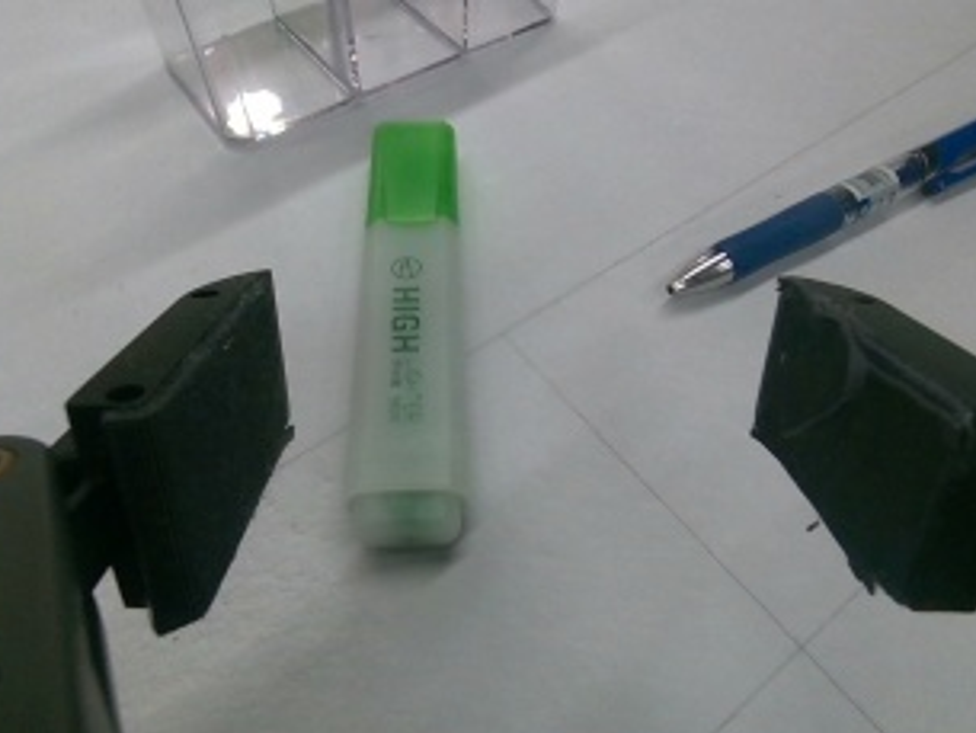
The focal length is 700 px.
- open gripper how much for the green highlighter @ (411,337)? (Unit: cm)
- Probably around 2.3 cm.
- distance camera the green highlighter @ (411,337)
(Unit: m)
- About 0.153 m from the camera.
